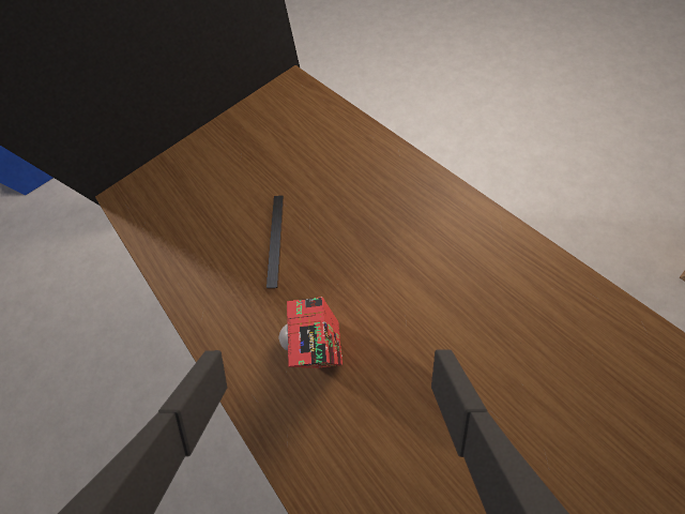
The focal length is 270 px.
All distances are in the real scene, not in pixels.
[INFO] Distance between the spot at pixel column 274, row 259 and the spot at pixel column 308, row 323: 23.1 centimetres
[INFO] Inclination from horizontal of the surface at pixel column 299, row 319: 0 degrees
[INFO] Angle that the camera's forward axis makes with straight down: 23 degrees
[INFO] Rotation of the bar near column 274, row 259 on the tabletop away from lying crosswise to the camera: 88 degrees
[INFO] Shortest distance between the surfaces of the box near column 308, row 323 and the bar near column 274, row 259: 9.1 centimetres
